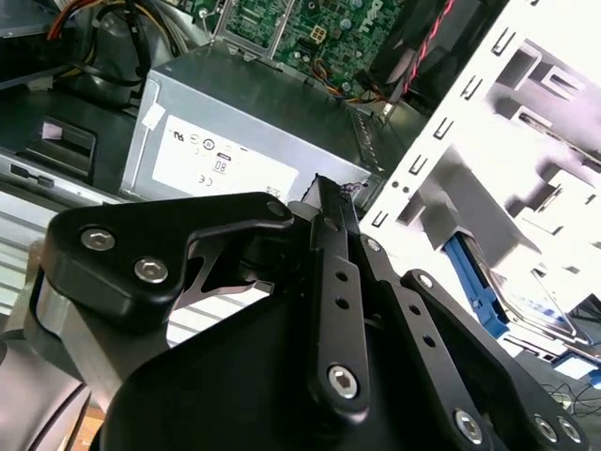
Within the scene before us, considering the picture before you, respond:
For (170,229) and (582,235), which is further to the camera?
(582,235)

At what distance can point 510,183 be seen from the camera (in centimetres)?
37.6

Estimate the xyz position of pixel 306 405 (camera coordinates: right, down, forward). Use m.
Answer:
(0.001, 0.030, 0.061)

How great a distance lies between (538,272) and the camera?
39.0 cm

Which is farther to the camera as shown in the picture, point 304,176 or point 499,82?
point 499,82

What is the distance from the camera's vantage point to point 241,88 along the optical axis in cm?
23.1

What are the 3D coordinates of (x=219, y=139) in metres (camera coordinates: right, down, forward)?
(-0.045, -0.047, 0.208)

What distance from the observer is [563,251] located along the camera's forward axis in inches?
16.79

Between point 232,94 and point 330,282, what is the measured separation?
0.528 ft

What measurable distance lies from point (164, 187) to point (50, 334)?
154 mm

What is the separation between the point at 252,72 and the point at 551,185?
316 mm

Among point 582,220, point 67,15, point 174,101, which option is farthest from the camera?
point 582,220

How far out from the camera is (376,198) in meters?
0.209

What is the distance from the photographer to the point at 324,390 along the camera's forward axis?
0.196ft

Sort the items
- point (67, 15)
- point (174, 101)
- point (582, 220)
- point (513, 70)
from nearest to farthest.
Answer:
point (174, 101) < point (67, 15) < point (513, 70) < point (582, 220)

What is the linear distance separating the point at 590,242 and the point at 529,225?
92 mm

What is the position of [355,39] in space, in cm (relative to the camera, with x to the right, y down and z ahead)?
(4.6, -15.0, 30.2)

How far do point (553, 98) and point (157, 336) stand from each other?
0.388 meters

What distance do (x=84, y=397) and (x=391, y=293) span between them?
0.471 metres

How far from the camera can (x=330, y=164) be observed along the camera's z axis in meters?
0.213

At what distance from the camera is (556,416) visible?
80mm

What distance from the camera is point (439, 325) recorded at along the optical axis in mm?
104

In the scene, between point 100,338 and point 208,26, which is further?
point 208,26
